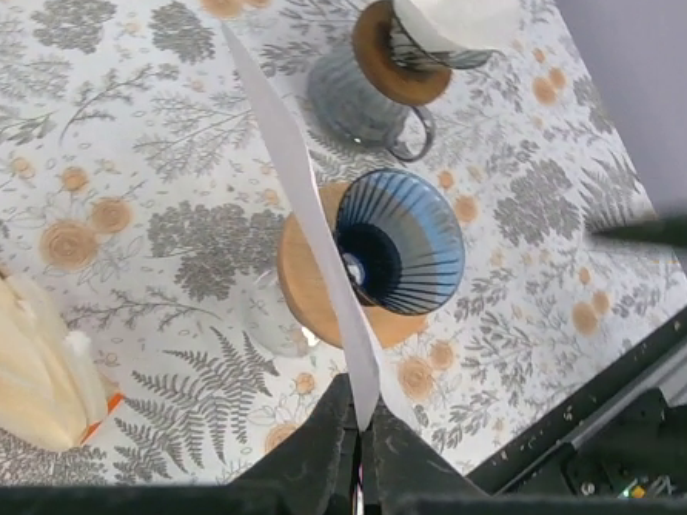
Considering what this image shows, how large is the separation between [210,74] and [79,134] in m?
0.136

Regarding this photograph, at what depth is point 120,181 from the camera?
50.7cm

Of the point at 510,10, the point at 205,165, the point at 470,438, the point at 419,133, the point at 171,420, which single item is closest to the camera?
the point at 171,420

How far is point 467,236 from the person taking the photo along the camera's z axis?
2.174 ft

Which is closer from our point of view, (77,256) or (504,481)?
(77,256)

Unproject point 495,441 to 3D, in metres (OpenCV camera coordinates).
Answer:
(0.156, 0.190, 0.600)

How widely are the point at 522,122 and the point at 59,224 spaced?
0.550 meters

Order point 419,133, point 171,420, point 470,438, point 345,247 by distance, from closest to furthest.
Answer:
point 345,247
point 171,420
point 470,438
point 419,133

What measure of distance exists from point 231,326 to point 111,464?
0.468 ft

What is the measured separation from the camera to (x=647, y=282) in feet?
2.588

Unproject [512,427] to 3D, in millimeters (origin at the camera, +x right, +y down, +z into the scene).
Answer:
(178, 179, 615)

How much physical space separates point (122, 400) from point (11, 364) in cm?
11.8

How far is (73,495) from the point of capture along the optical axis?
0.108ft

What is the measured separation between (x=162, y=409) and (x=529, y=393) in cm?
38.6

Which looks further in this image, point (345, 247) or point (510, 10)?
point (510, 10)

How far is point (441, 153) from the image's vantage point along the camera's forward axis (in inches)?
26.85

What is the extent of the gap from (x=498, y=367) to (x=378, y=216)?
0.294 meters

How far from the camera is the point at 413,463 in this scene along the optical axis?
8.5 centimetres

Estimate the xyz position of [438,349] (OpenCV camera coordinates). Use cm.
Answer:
(9.6, 9.3, 60.2)

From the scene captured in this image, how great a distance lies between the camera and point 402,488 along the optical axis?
2.95 inches

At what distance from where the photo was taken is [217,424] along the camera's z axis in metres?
0.482

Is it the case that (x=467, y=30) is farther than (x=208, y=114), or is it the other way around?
(x=208, y=114)

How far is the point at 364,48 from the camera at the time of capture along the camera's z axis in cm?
53.1
